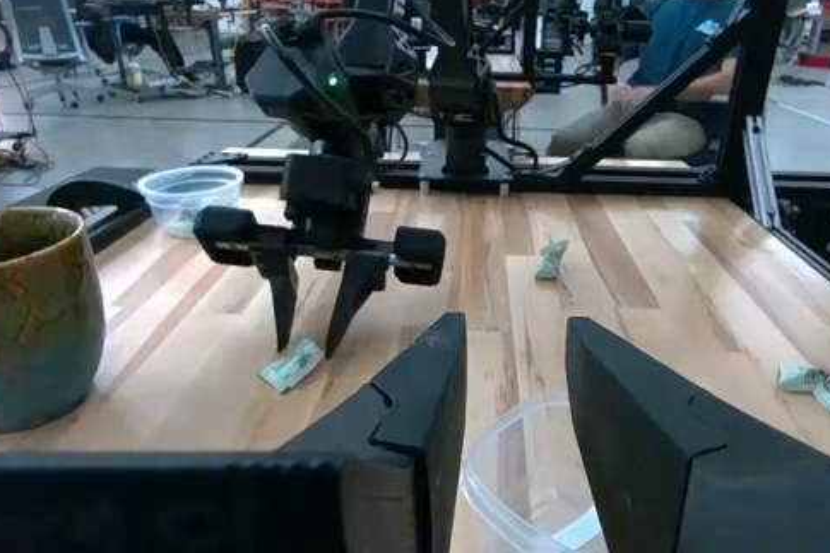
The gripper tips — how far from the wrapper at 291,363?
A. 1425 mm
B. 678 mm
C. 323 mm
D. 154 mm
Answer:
C
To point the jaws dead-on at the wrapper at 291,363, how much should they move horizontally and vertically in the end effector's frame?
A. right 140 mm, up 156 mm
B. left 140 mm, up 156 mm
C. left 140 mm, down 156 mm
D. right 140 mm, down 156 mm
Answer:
C
